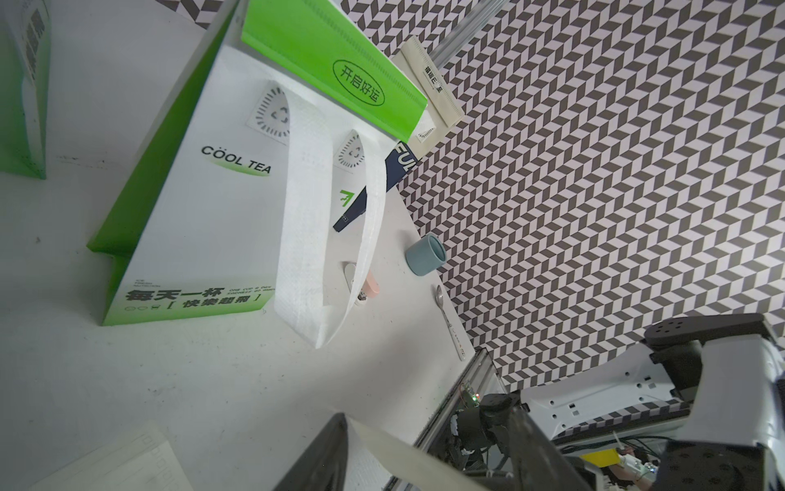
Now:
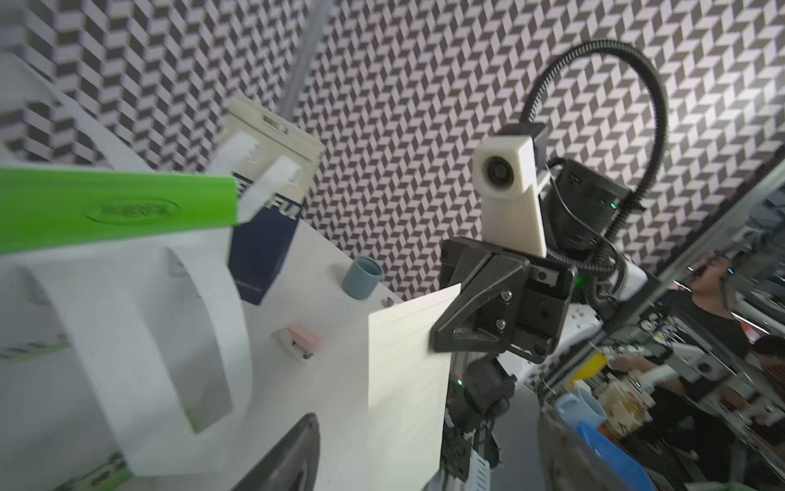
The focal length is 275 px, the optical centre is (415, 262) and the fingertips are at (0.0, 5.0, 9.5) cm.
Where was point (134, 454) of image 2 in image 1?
[282, 287]
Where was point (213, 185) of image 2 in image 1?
[413, 94]
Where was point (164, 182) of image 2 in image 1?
[389, 70]
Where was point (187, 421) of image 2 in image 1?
[321, 289]
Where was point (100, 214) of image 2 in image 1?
[340, 71]
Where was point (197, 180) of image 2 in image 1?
[407, 83]
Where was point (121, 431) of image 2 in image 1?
[285, 264]
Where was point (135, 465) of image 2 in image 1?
[278, 299]
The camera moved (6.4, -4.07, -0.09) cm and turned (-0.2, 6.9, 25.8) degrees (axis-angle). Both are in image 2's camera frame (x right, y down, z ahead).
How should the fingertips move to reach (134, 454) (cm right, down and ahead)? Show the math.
In image 1: (282, 287)
Lens distortion: small
Corrected for the turn = (282, 287) rotated by (0.2, -6.9, -25.8) degrees = (266, 354)
Disparity in x = 266 - 134 = 132 px
Pixels from centre = 266 - 415 = -149 px
Depth = (focal length * move right - pixels from centre * move ahead) / disparity = (275 * 6.4 - (-149) * (-0.09)) / 132 = (1760 - 13.41) / 132 = 1746.59 / 132 = 13.2 cm
Right of the camera: about -13.7 cm
Down from the camera: about 8.6 cm
Offset = (right, down, depth) - fingertips = (-13.7, 8.6, 13.2) - (0.0, 5.0, 9.5) = (-13.7, 3.6, 3.7) cm
Between the fingers? no
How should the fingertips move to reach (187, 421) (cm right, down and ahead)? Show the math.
In image 1: (321, 289)
Lens distortion: small
Corrected for the turn = (321, 289) rotated by (0.2, -6.9, -25.8) degrees = (306, 337)
Disparity in x = 306 - 187 = 119 px
Pixels from centre = 306 - 415 = -109 px
Depth = (focal length * move right - pixels from centre * move ahead) / disparity = (275 * 6.4 - (-109) * (-0.09)) / 119 = (1760 - 9.81) / 119 = 1750.19 / 119 = 14.7 cm
Right of the camera: about -12.4 cm
Down from the camera: about 8.0 cm
Offset = (right, down, depth) - fingertips = (-12.4, 8.0, 14.7) - (0.0, 5.0, 9.5) = (-12.4, 3.0, 5.2) cm
Between the fingers? no
